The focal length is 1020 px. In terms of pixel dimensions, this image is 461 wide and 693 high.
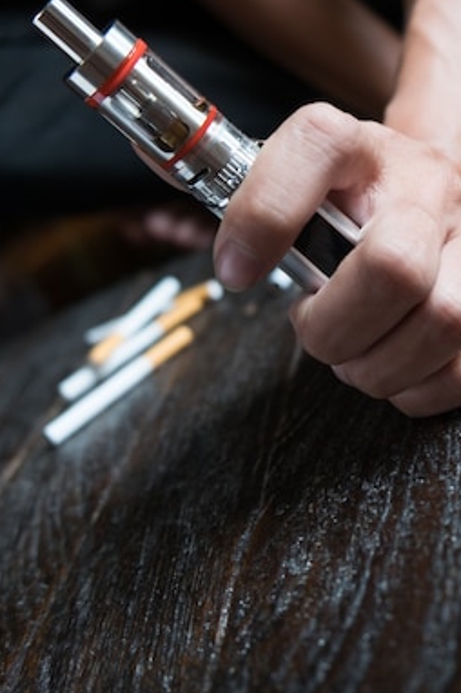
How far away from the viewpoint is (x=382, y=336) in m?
0.39

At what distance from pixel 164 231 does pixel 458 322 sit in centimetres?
72

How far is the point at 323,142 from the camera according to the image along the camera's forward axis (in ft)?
1.24

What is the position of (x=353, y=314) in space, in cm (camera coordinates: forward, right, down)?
(38, 5, -1)

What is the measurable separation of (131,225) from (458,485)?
2.72 feet

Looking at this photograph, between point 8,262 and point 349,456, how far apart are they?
1.34m

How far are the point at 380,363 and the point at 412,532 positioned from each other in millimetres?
73

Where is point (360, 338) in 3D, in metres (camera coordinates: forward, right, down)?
(0.39, 0.05, 0.00)

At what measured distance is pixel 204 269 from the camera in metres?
0.85

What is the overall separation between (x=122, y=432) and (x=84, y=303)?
393 mm

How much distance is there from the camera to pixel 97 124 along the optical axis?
1.05m

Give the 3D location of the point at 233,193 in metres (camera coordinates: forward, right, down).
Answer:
(0.40, 0.00, -0.06)

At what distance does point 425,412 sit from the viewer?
425mm

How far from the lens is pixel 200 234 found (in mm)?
1005

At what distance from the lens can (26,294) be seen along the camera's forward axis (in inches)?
52.6

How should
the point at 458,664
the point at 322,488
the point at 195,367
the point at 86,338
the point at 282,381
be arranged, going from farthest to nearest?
the point at 86,338 → the point at 195,367 → the point at 282,381 → the point at 322,488 → the point at 458,664

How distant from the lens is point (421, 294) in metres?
0.37

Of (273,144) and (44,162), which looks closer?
(273,144)

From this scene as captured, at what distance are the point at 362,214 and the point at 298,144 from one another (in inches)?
1.7

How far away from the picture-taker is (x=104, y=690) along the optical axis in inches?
15.1

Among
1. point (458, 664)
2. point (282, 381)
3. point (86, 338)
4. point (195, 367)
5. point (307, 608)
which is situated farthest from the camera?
point (86, 338)

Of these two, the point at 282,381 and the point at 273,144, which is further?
the point at 282,381

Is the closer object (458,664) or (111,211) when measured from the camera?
(458,664)
